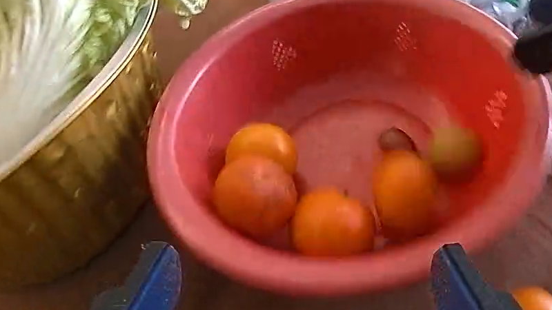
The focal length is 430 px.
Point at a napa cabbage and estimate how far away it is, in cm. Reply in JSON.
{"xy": [41, 23], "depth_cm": 17.8}
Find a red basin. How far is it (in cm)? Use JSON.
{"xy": [518, 85], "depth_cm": 18.3}
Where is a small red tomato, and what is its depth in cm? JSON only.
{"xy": [394, 140], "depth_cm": 22.4}
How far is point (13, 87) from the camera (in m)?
0.177
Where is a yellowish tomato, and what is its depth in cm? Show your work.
Position in the image: (456, 150)
Edge pixels: (449, 125), (460, 178)
Size in the image = sqrt((460 - 449)^2 + (178 - 125)^2) = 54 px
True size: about 2.7 cm
Depth = focal length * true size / size in the image = 430 * 2.7 / 54 = 21.5 cm
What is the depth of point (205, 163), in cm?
21.3
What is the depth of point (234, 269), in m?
0.145
